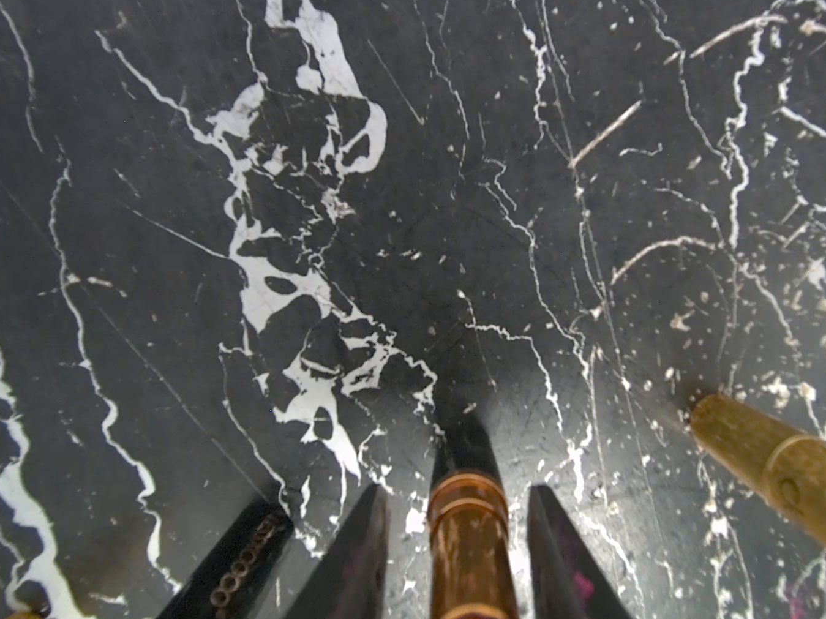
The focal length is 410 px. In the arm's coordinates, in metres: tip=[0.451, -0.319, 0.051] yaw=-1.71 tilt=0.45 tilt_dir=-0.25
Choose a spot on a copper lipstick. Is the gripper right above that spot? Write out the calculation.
Copper lipstick: at (471, 547)
Where the gripper would land: (463, 509)
Gap right in the image ≈ 0.001 m
Gap up in the image ≈ 0.001 m
Image right, in the arm's axes = (cos(yaw), sin(yaw)) = (cos(-1.71), sin(-1.71)) = (-0.139, -0.990)
Image up, in the arm's axes = (-sin(yaw), cos(yaw)) = (0.990, -0.139)
Move = gap right · image right + gap up · image up = 0.001 · (-0.139, -0.990) + 0.001 · (0.990, -0.139) = (0.001, -0.001) m
Goal = tip + move = (0.451, -0.319) + (0.001, -0.001) = (0.452, -0.320) m
Distance to move = √(0.001² + (-0.001)²) = 0.001 m
Lined up (within 0.02 m)? 0.001 < 0.02, so yes
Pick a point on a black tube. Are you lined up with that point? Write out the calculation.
Black tube: at (230, 572)
Where the gripper would land: (463, 509)
Gap right in the image ≈ -0.060 m
Gap up in the image ≈ -0.021 m
Image right, in the arm's axes = (cos(yaw), sin(yaw)) = (cos(-1.71), sin(-1.71)) = (-0.139, -0.990)
Image up, in the arm's axes = (-sin(yaw), cos(yaw)) = (0.990, -0.139)
Move = gap right · image right + gap up · image up = -0.060 · (-0.139, -0.990) + (-0.021) · (0.990, -0.139) = (-0.012, 0.062) m
Goal = tip + move = (0.451, -0.319) + (-0.012, 0.062) = (0.439, -0.257) m
Distance to move = √((-0.012)² + 0.062²) = 0.063 m
Lined up (within 0.02 m)? 0.063 ≥ 0.02, so no
